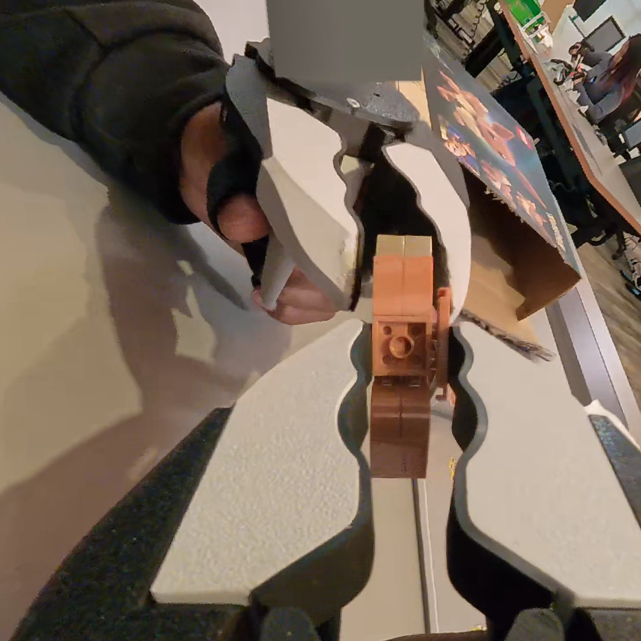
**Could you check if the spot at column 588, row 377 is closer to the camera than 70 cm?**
yes

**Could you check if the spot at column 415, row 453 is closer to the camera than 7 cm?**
no

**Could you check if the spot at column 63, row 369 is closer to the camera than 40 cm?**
yes

